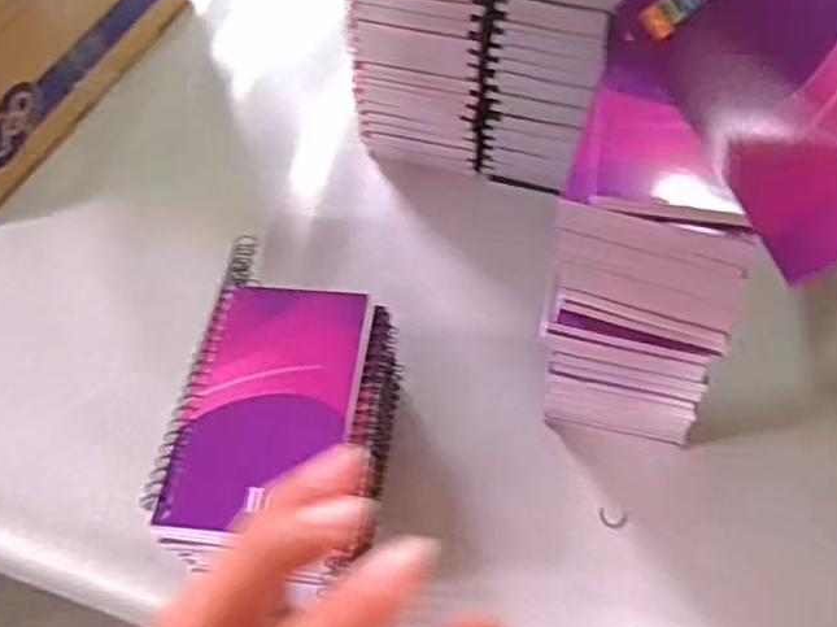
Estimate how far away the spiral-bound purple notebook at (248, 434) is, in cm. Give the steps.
Edges: (288, 287), (209, 550)
Actual span ≈ 13.6 cm
Span in pixels = √((288 - 209)² + (550 - 287)²) = 275 px
Focal length ≈ 770 px
Distance = focal length × actual span / span in pixels = 770 × 13.6 / 275 = 38.1 cm
